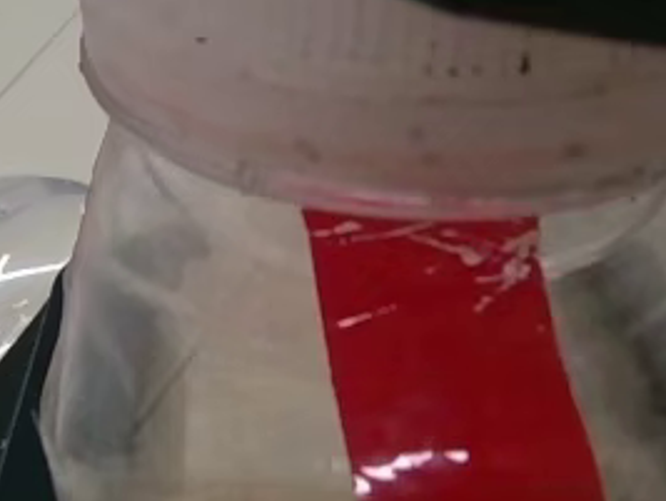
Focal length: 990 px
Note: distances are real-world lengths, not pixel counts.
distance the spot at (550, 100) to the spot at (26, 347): 4 centimeters.
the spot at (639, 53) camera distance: 5 centimeters.
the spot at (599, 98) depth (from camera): 6 centimeters.
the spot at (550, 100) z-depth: 5 centimeters.
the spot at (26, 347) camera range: 7 centimeters.
